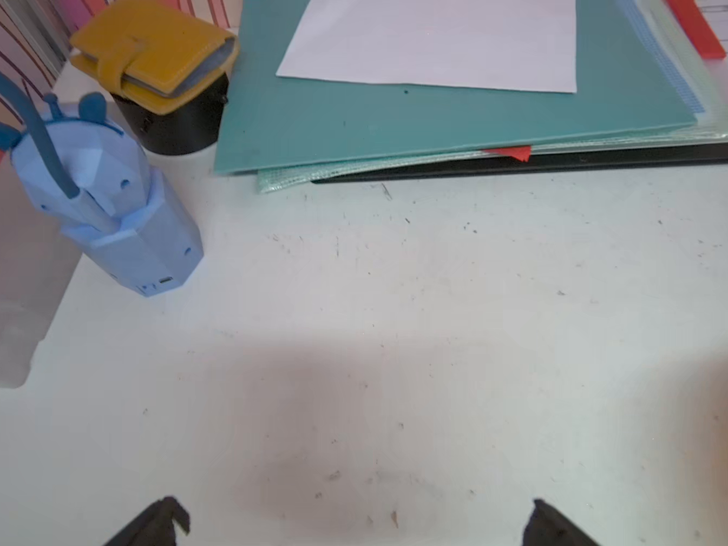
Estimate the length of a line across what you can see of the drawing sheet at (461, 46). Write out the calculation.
True span ≈ 21.3 cm
Edges: (288, 46), (576, 46)
Span in the image = 576 - 288 = 288 px
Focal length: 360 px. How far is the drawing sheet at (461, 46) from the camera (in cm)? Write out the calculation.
Distance = focal length * true span / span in the image = 360 * 21.3 / 288 = 26.6 cm
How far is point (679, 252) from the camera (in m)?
0.23
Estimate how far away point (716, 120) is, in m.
0.24
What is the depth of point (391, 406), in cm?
20.1
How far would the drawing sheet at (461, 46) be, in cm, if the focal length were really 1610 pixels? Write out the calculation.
Distance = focal length * true span / span in the image = 1610 * 21.3 / 288 = 119.1 cm
